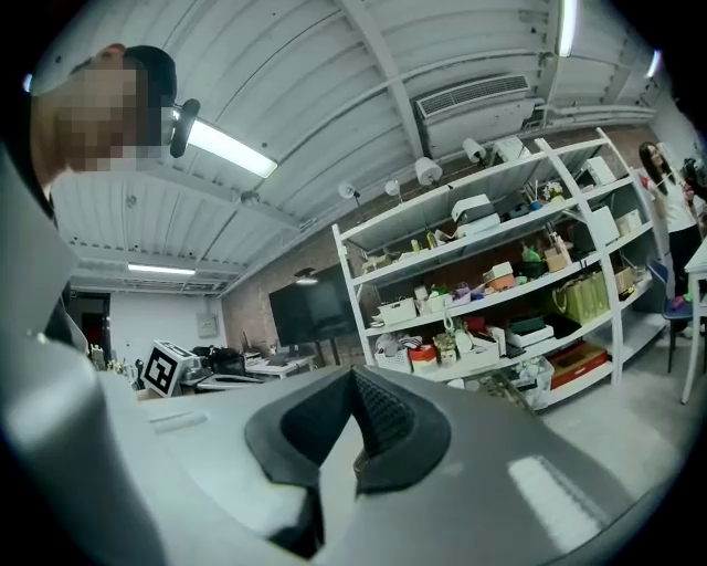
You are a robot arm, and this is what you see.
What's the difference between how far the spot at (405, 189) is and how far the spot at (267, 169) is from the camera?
about 2.0 ft

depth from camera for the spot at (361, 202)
about 6.8 ft

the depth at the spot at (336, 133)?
about 4.3 ft

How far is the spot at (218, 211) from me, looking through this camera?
about 5.8 ft

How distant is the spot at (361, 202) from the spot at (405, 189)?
about 1.9 ft

